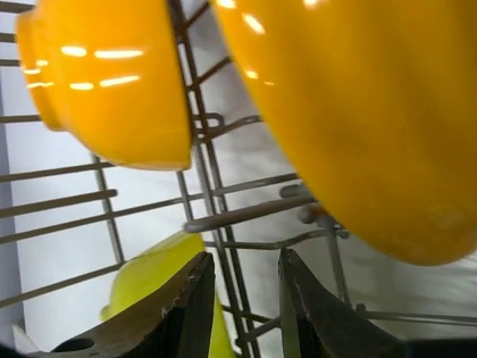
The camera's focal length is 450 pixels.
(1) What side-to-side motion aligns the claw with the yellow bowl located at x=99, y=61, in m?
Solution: left 0.054 m
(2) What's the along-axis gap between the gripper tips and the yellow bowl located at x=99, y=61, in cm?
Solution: approximately 6.3 cm
